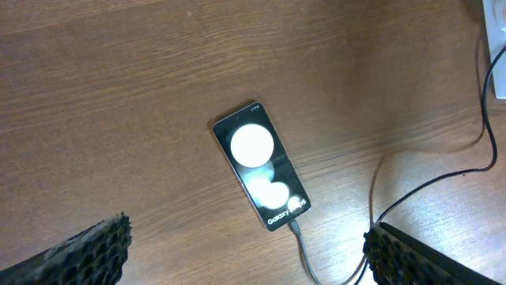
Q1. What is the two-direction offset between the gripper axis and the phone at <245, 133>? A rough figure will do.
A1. Left by 10 millimeters, down by 61 millimeters.

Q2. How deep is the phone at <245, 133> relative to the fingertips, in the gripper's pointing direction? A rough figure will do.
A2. 229 millimeters.

